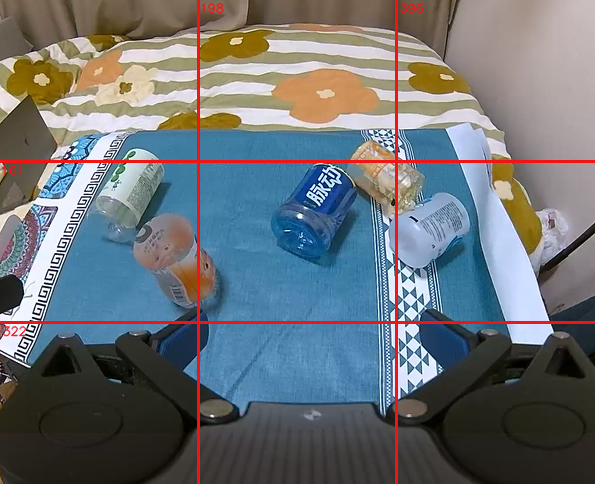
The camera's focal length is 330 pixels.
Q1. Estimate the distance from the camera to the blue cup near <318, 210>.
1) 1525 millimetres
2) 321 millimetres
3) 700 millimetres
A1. 2

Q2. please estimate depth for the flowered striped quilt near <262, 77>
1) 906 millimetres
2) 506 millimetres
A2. 1

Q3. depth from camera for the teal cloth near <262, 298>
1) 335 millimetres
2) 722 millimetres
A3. 1

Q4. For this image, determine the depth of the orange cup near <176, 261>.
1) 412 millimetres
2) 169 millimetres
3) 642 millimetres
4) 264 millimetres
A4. 4

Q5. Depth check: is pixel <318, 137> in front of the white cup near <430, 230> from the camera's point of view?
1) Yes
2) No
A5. 2

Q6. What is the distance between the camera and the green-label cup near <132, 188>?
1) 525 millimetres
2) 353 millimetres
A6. 2

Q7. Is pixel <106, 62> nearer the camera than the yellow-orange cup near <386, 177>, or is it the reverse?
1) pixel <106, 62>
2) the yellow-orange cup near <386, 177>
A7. 2

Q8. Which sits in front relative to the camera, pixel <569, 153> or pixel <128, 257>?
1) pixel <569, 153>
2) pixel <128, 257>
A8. 2

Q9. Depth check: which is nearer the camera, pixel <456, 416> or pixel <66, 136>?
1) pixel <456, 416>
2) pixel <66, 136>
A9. 1

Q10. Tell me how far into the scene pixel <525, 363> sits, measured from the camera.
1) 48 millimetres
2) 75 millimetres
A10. 2

